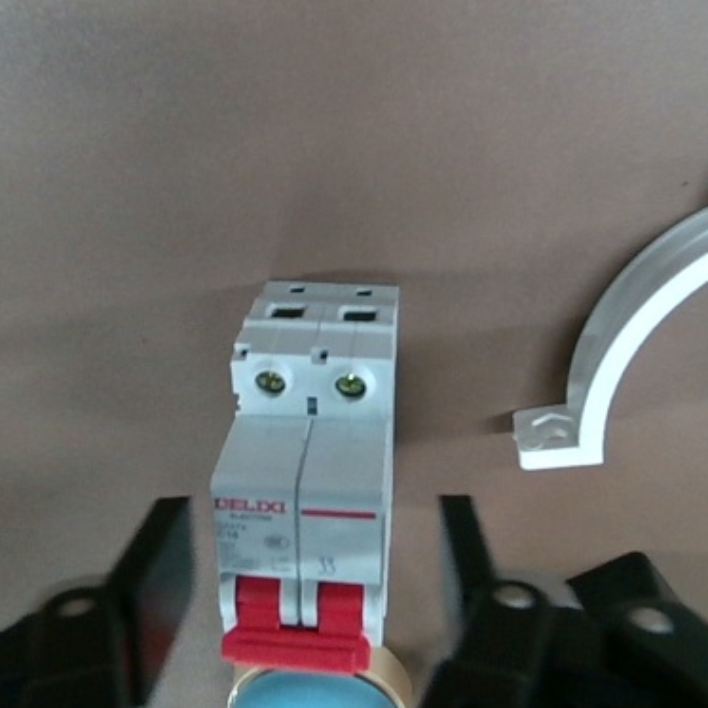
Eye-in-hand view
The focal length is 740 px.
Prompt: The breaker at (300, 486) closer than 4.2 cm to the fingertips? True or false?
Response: true

